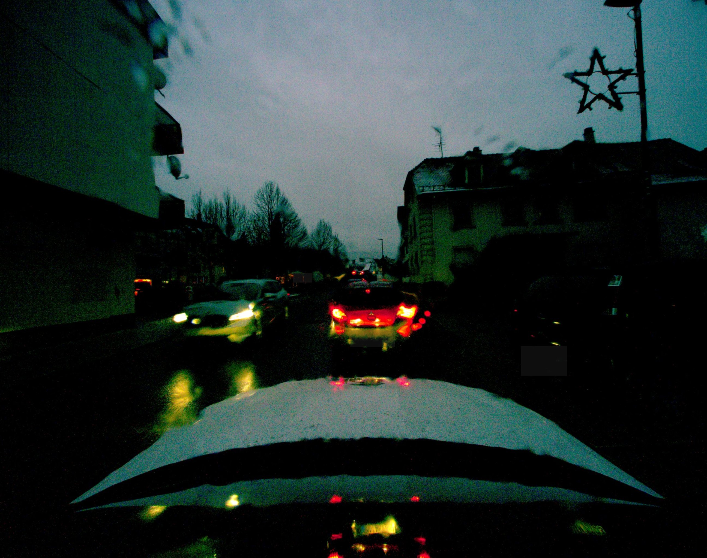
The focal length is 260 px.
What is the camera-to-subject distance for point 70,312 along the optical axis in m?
6.97

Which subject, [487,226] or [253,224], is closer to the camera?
[487,226]

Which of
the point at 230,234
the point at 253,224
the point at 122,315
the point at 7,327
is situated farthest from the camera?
the point at 253,224

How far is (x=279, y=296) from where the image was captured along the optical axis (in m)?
8.48

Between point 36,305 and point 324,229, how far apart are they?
138 ft

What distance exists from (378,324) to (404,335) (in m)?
0.52

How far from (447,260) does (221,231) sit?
12.8m

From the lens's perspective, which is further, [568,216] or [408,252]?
[408,252]

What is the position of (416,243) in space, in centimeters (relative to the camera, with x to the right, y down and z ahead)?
(423, -244, 1934)

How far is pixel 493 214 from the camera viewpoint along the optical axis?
1629 centimetres

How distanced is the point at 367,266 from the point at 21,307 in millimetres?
58328

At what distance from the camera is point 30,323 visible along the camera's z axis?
610 cm

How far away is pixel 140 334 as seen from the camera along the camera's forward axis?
783cm

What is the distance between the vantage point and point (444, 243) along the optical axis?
16.6 m

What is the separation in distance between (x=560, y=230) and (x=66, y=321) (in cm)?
2214

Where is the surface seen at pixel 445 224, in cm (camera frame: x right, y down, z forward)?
(540, -328, 1654)

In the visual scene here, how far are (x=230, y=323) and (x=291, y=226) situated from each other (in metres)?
28.6

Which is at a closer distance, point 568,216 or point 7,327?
point 7,327

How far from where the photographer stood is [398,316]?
4984 millimetres

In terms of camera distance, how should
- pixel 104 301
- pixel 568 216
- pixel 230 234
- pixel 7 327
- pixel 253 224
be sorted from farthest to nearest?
pixel 253 224, pixel 568 216, pixel 230 234, pixel 104 301, pixel 7 327

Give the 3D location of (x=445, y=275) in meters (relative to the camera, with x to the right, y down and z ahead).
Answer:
(5.43, -0.10, 16.52)

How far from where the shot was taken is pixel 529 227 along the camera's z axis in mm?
16111

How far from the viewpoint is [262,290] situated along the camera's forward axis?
8466 mm
